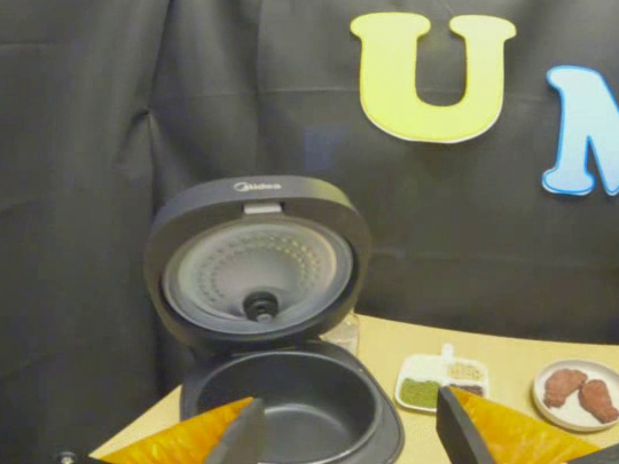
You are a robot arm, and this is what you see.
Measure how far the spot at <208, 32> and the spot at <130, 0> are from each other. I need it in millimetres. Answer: Around 277 mm
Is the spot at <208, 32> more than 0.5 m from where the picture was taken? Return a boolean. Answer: True
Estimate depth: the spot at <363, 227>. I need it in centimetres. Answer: Around 37.2 cm
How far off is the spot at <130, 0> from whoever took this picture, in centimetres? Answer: Around 72.2 cm
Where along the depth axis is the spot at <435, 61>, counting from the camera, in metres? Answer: Around 0.673 m
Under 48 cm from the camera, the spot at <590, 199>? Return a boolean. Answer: False
